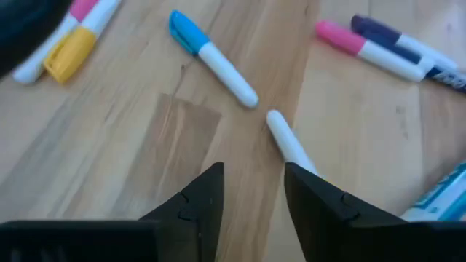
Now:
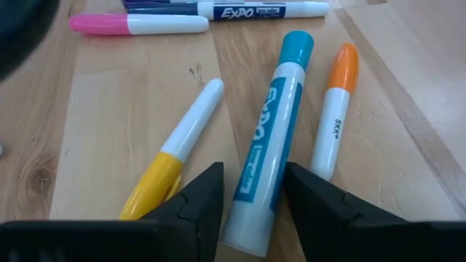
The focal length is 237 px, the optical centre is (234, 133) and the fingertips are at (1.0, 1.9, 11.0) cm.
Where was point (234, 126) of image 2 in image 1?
[423, 177]
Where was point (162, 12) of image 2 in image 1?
[392, 50]
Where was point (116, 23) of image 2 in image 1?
[354, 41]
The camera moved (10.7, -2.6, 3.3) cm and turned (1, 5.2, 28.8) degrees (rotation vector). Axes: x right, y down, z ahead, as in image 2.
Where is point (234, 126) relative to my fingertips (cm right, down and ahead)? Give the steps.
Match in image 1: (423, 177)
Lens distortion: small
Without the rotation = (423, 177) rotated by (-1, -5.2, -28.8) degrees = (390, 93)
Disparity in x = 390 - 234 = 156 px
Pixels from centre = 390 - 234 = 156 px
Depth = (focal length · move right - pixels from centre · move ahead) / disparity = (237 · 10.7 - 156 · 3.3) / 156 = (2535.9 - 514.8) / 156 = 2021.1 / 156 = 13.0 cm
Right of the camera = (x - centre x) · depth / focal length = (234 - 234) · 13.0 / 237 = 0.0 cm
Down from the camera = (y - centre y) · depth / focal length = (126 - 133) · 13.0 / 237 = -0.4 cm
Offset = (right, down, depth) - fingertips = (0.0, -0.4, 13.0) - (1.0, 1.9, 11.0) = (-1.0, -2.3, 2.0) cm
Between the fingers? no
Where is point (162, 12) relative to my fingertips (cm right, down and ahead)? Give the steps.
Match in image 1: (392, 50)
Lens distortion: small
Without the rotation = (392, 50) rotated by (-1, -5.2, -28.8) degrees = (308, 1)
Disparity in x = 308 - 162 = 146 px
Pixels from centre = 308 - 234 = 74 px
Depth = (focal length · move right - pixels from centre · move ahead) / disparity = (237 · 10.7 - 74 · 3.3) / 146 = (2535.9 - 244.2) / 146 = 2291.7 / 146 = 15.7 cm
Right of the camera = (x - centre x) · depth / focal length = (162 - 234) · 15.7 / 237 = -4.8 cm
Down from the camera = (y - centre y) · depth / focal length = (12 - 133) · 15.7 / 237 = -8.0 cm
Offset = (right, down, depth) - fingertips = (-4.8, -8.0, 15.7) - (1.0, 1.9, 11.0) = (-5.8, -9.9, 4.7) cm
Between the fingers? no
